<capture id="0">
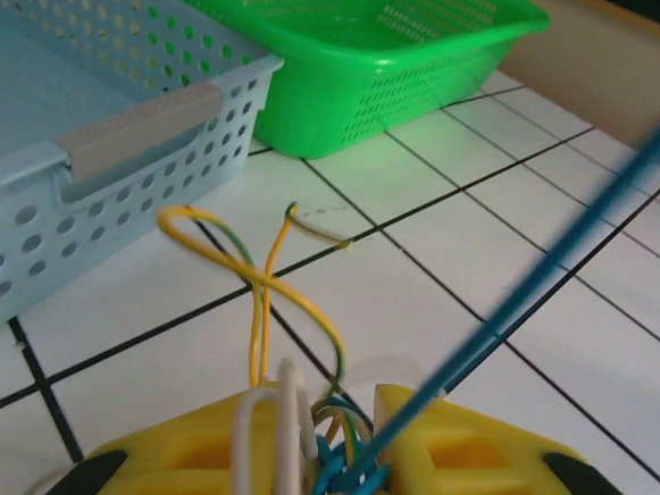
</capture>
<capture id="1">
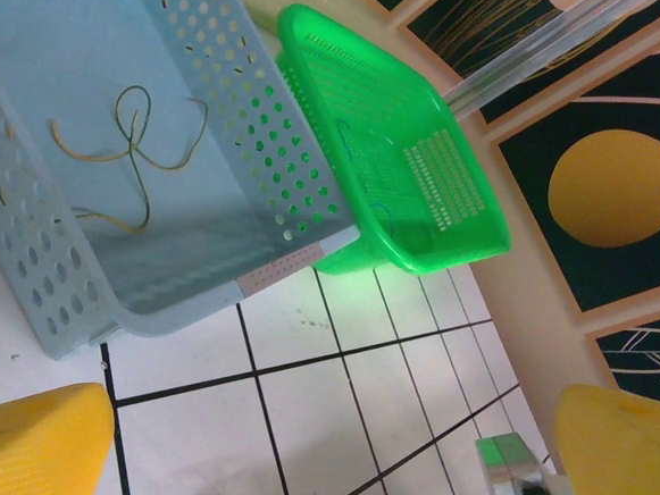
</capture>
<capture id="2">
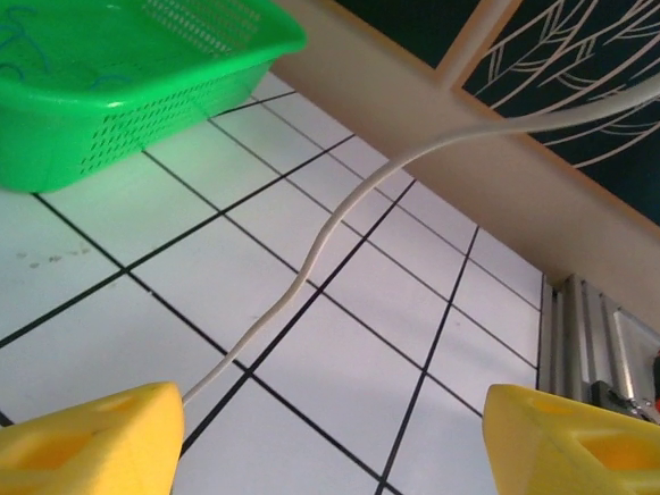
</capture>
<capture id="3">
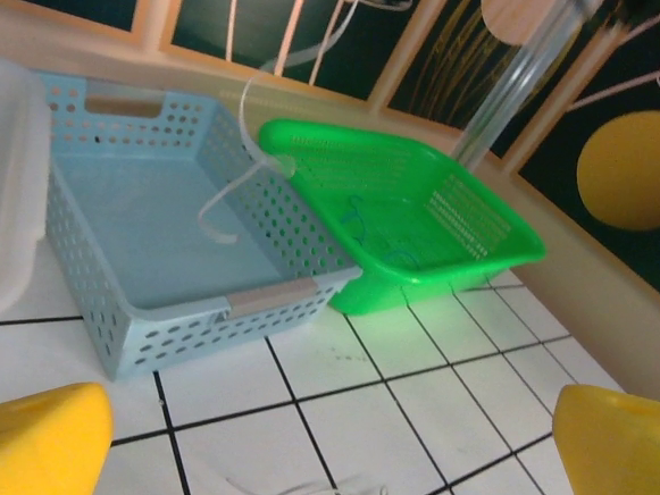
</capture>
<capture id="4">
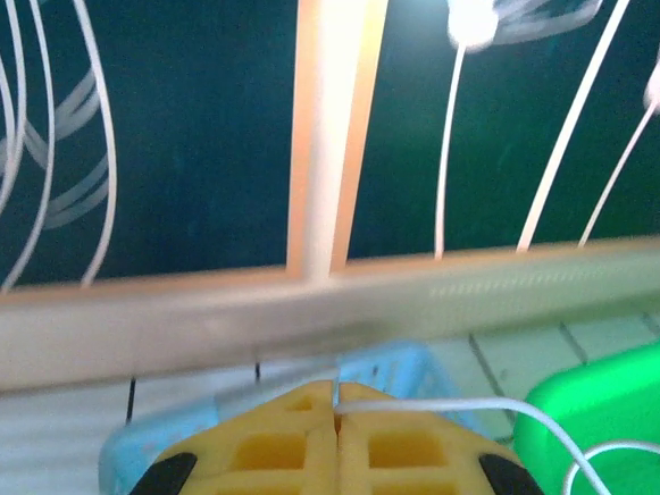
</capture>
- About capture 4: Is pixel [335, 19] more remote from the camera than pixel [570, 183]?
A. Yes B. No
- B
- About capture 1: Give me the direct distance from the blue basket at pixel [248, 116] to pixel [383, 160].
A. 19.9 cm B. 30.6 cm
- B
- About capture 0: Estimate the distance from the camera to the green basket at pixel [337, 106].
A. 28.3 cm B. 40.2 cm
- A
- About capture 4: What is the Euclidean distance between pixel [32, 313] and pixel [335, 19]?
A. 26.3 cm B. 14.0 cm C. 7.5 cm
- A
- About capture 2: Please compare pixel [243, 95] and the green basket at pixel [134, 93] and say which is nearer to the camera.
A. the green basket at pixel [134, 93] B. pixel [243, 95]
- A
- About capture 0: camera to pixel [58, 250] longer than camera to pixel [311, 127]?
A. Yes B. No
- B
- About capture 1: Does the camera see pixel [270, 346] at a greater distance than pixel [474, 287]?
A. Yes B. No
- B
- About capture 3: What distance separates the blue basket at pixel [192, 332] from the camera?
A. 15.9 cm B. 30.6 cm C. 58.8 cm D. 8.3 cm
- B
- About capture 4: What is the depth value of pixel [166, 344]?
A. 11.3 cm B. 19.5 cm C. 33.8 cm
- C
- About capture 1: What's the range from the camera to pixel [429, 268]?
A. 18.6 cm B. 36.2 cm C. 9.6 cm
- B
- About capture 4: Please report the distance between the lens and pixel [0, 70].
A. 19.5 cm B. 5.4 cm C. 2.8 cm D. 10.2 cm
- A
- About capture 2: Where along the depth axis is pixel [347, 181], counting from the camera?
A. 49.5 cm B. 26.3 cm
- A
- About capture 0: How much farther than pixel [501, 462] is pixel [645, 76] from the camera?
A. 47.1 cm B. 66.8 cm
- A
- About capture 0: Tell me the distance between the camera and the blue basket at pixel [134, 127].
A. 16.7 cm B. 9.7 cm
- A
